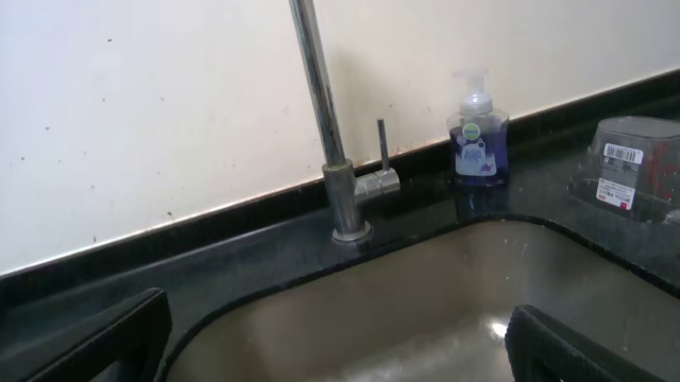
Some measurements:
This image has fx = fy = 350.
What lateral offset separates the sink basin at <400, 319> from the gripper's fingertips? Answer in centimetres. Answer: right: 7.1
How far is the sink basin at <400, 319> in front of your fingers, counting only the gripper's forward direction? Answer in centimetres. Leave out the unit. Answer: 23.0
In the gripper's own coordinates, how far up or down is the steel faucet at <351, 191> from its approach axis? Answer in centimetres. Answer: down: 13.1
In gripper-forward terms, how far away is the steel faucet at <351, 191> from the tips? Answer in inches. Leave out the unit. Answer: 12.4
